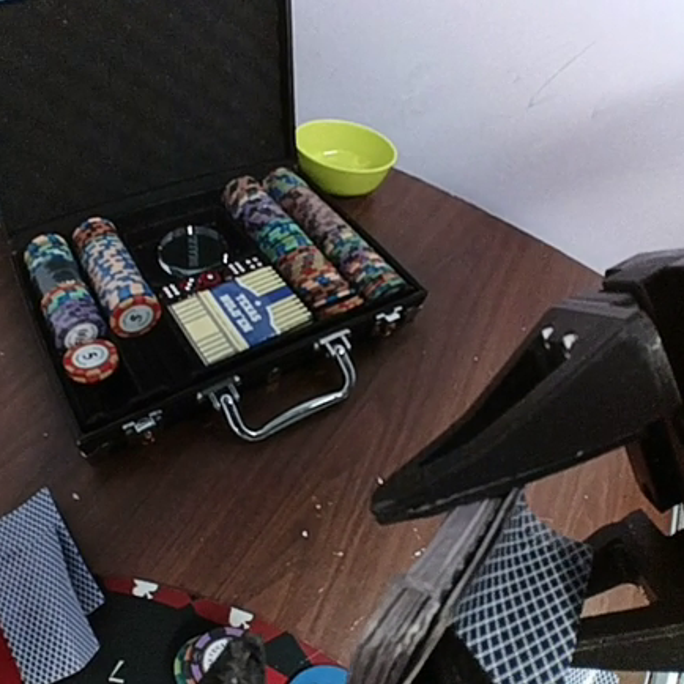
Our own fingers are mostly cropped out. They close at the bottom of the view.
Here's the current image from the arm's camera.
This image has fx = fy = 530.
To reach the pack at column 522, row 601, the hand has to go right.
The pack at column 522, row 601 lies ahead of the gripper tips, along the gripper axis, by 0.017 metres.
